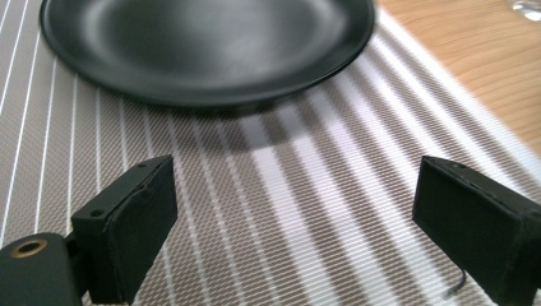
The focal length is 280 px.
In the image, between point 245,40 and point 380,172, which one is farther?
point 245,40

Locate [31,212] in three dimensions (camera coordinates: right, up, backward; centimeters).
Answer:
(-10.7, -2.7, -12.4)

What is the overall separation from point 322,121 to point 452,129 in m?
0.078

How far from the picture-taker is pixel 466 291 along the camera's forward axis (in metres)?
0.113

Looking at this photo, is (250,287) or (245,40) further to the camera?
(245,40)

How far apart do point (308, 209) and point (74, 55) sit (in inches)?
5.74

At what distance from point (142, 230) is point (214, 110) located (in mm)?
104

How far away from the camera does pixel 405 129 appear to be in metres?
0.161

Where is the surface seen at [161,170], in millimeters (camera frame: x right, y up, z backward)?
(-31, -5, -78)

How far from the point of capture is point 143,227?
0.069 metres

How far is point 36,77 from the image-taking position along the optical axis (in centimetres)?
17.1

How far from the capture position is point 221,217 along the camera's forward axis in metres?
0.126

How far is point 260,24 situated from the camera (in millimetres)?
208

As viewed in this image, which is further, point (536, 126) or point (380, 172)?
point (536, 126)

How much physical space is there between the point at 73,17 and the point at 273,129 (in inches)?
5.66

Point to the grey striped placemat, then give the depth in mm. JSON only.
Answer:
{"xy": [268, 191], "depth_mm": 134}

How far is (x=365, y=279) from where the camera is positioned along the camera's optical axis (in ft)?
0.374

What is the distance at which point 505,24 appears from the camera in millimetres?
231
